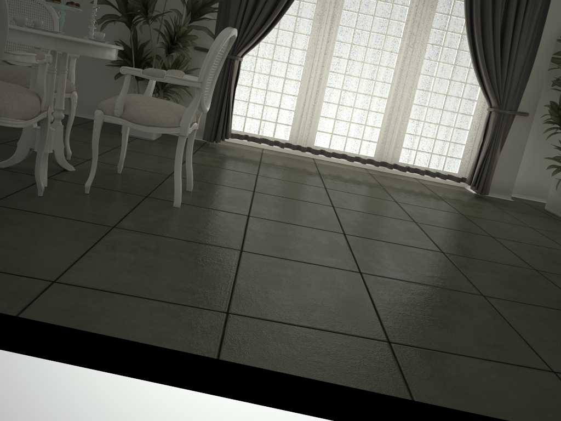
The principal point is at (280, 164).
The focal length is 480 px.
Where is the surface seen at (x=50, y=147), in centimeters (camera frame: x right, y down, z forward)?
(-135, -10, 285)

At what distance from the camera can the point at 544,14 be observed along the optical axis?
15.9 ft

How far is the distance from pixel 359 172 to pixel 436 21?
1749 millimetres

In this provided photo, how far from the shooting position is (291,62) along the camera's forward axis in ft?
16.5

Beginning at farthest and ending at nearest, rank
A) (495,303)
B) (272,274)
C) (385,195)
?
(385,195), (495,303), (272,274)

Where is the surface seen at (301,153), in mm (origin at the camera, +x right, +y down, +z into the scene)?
(242, -126, 5548)

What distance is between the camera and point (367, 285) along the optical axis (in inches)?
86.8

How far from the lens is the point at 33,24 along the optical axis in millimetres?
2832

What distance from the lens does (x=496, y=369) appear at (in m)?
1.69

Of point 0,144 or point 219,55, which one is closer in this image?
point 219,55

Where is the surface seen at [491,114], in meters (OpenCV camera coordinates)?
(2.17, -0.52, 4.97)

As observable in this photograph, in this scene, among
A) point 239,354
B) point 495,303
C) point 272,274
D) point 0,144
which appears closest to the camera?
point 239,354

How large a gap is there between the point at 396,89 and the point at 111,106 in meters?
3.29

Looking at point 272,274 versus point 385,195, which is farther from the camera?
point 385,195

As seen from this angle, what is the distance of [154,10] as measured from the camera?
4681mm

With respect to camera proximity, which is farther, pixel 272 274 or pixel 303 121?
pixel 303 121

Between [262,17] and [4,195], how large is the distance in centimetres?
308

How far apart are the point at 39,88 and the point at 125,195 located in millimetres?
794

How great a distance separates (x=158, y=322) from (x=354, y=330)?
2.31 ft

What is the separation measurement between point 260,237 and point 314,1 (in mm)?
3152

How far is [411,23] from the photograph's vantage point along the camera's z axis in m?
4.97

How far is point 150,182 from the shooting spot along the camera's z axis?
3195 mm

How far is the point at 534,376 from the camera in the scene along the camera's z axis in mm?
1694
